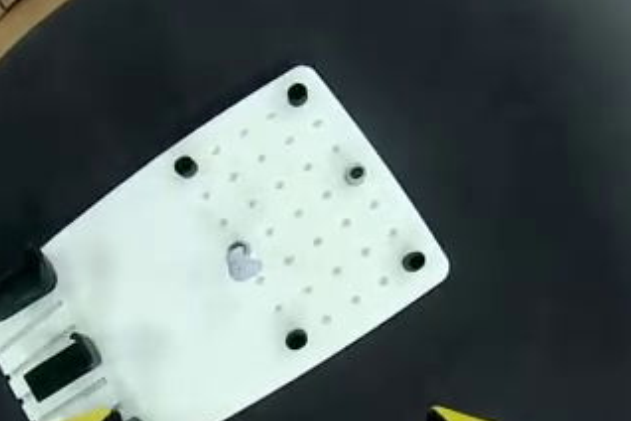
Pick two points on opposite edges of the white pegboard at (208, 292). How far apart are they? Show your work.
Actual size ~ 15.8 cm
Edges: (132, 177), (274, 391)
Size in pixels = sqrt((274 - 132)**2 + (391 - 177)**2) = 257 px
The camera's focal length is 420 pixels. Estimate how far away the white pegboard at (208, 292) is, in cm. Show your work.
Distance = focal length * actual size / size in pixels = 420 * 15.8 / 257 = 25.8 cm
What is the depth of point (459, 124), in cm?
24.4
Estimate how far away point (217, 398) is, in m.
0.243
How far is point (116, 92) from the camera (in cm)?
25.6
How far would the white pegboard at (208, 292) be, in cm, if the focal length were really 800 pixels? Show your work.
Distance = focal length * actual size / size in pixels = 800 * 15.8 / 257 = 49.2 cm
